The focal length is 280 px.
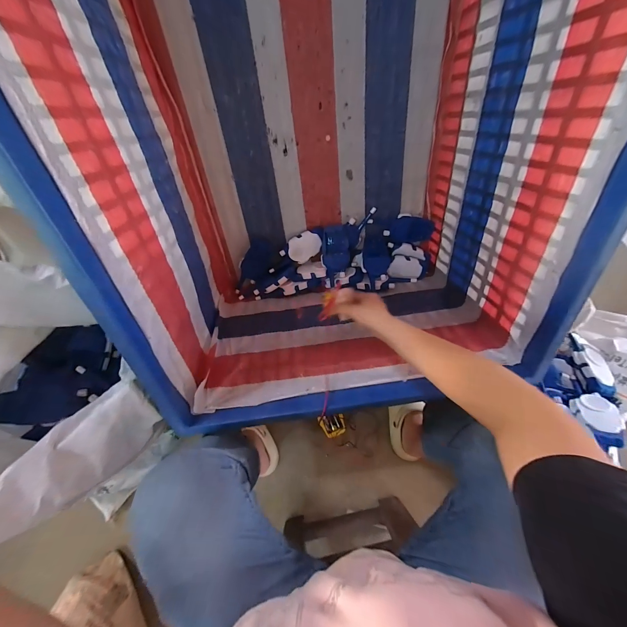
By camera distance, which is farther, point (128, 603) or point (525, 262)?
point (128, 603)

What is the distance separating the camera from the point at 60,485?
1.067 ft

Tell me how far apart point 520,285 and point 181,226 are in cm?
59.6

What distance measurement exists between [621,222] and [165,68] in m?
0.740

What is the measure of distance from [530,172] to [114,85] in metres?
0.590

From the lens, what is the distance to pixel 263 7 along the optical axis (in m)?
0.479

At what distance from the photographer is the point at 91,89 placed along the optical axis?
0.320 meters

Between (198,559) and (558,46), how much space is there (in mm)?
717

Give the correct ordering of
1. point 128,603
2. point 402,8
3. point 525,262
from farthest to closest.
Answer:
point 128,603 > point 402,8 > point 525,262

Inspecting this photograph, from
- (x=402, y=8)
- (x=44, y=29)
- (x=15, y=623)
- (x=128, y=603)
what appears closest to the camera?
(x=15, y=623)

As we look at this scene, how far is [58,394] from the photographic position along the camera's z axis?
48.3 cm

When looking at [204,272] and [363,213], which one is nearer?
[204,272]

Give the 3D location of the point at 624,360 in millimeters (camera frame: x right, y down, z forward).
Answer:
(694, 104, 616)

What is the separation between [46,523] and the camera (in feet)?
1.788

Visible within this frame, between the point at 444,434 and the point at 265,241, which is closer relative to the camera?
the point at 444,434

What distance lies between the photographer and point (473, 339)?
1.778ft

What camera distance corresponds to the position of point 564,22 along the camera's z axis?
33.4cm

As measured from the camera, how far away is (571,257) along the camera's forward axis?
368 millimetres

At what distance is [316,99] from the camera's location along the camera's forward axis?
21.94 inches

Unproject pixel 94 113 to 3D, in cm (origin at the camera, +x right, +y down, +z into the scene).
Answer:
(-25.4, -23.2, 32.0)

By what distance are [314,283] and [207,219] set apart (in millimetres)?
302

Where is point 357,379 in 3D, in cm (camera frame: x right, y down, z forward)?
(7.7, 11.6, 48.2)

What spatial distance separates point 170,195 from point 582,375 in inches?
36.41
